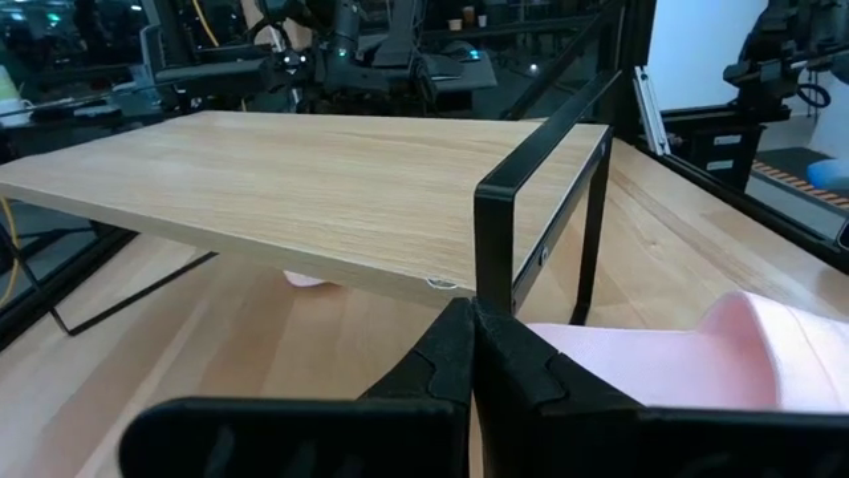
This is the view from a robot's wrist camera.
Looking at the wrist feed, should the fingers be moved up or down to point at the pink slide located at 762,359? down
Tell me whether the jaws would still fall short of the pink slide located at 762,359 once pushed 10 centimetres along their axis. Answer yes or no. no
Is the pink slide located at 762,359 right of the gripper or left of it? right
